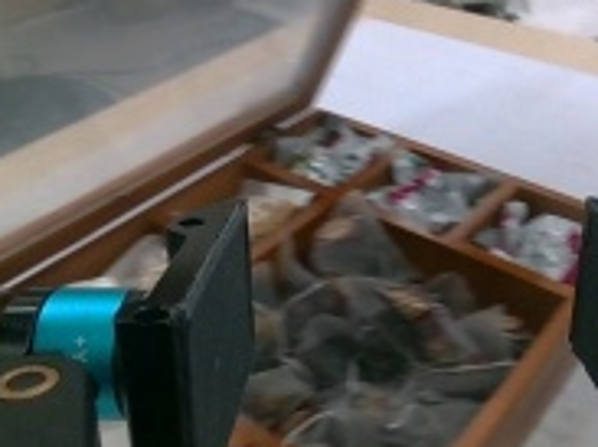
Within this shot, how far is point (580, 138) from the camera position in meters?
0.48

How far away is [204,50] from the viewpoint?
29.2cm

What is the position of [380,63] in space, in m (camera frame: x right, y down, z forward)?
(0.070, -0.135, 0.598)

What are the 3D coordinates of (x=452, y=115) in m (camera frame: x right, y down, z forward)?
(0.113, -0.079, 0.514)

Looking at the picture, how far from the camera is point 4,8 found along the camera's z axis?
199 mm

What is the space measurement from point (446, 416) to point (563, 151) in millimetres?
279

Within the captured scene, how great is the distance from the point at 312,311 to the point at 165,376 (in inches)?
8.25

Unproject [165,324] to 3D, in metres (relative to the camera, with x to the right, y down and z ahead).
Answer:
(-0.015, 0.011, 0.081)

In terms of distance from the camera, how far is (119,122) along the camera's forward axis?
0.29 meters

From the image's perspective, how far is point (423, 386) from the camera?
266 mm

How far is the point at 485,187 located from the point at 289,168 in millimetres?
105

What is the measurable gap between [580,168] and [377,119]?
0.15 meters

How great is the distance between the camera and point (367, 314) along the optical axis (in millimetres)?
279

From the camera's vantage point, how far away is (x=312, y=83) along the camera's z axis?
393 mm

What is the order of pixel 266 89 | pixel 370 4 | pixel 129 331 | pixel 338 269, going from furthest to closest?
pixel 370 4 → pixel 266 89 → pixel 338 269 → pixel 129 331

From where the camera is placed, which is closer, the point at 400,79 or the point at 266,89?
the point at 266,89

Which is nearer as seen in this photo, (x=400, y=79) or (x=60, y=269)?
(x=60, y=269)

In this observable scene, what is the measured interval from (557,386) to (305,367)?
0.11 meters

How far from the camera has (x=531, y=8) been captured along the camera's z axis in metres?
2.45

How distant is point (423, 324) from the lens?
10.92 inches

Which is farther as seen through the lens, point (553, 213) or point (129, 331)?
point (553, 213)

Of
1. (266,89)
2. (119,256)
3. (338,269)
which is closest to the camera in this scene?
(338,269)

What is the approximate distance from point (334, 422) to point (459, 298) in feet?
0.28
